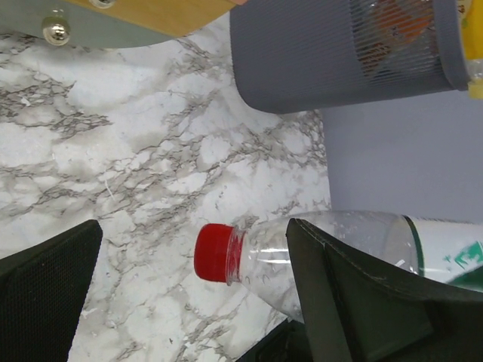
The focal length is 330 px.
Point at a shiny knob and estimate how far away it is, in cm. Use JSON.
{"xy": [56, 28], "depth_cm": 27.2}
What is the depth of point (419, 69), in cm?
37.7
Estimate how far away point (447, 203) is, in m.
0.668
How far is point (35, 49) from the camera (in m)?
0.321
